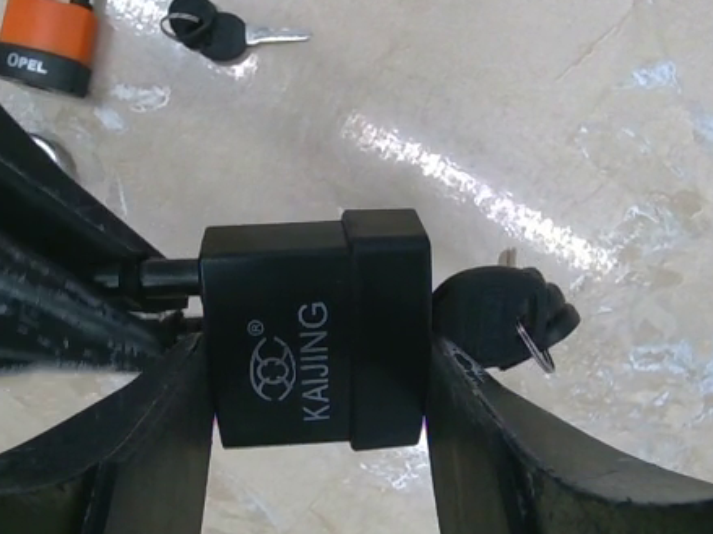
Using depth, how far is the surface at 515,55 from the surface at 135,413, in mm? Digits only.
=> 268
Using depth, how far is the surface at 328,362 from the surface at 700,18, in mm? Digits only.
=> 270
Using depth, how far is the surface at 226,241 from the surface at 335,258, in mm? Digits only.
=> 24
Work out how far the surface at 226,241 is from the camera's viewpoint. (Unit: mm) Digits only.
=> 134
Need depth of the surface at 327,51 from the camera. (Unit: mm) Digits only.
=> 311
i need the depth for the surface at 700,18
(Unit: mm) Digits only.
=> 301
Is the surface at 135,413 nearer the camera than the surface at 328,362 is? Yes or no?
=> yes
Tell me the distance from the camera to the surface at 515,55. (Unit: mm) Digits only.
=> 307
